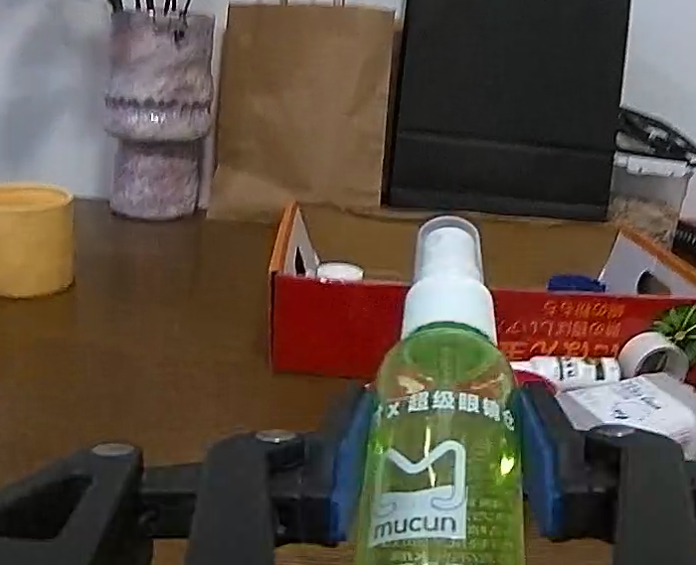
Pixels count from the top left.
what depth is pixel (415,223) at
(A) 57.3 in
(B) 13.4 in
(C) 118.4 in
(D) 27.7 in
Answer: (D)
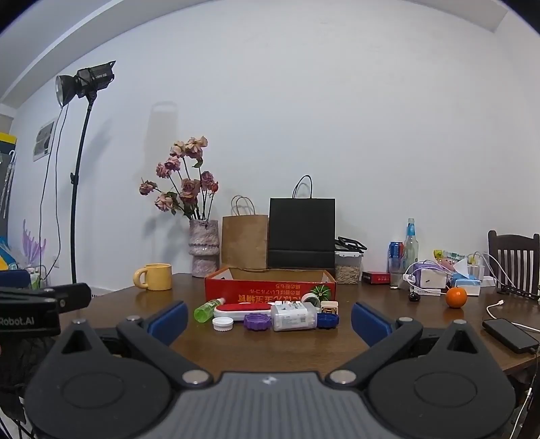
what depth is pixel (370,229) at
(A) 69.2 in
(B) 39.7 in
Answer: (B)
